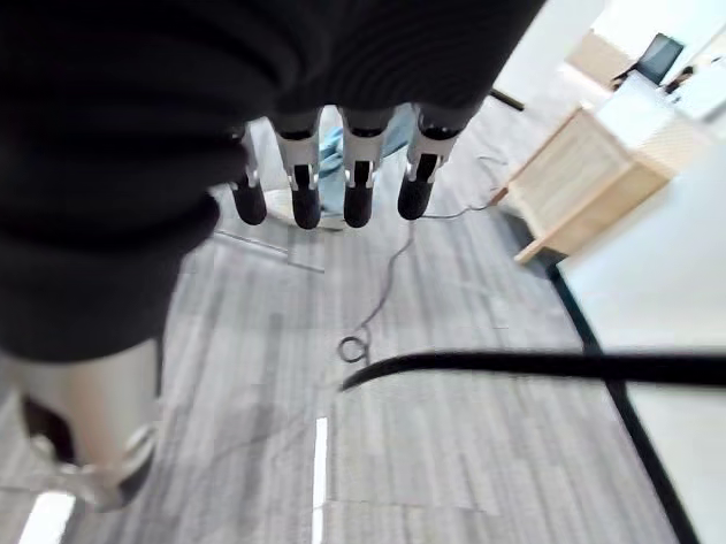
**Question:** Identify whichever of the spot at (305, 236) and the spot at (61, 296) lies farther from the camera. Reply in plain English.
**Answer:** When the spot at (305, 236) and the spot at (61, 296) are compared by camera distance, the farther is the spot at (305, 236).

**Question:** Depth-wise, the spot at (596, 147) or the spot at (51, 313): which comes first? Reply in plain English.
**Answer:** The nearer to the camera, of the spot at (596, 147) and the spot at (51, 313), is the spot at (51, 313).

**Question:** For this image, determine the depth of the spot at (222, 130). Reply in plain English.
**Answer:** The spot at (222, 130) appears at a camera distance of 6.5 centimetres.

**Question:** In terms of distance to the camera, which is greater: the spot at (610, 175) or the spot at (420, 341)? Reply in plain English.
**Answer:** As for the spot at (610, 175) and the spot at (420, 341), the farther away is the spot at (610, 175).

**Question:** So how far is the spot at (51, 313) from the spot at (305, 236)? Reply in plain English.
**Answer:** The segment joining the spot at (51, 313) and the spot at (305, 236) has a length of 81.0 centimetres.

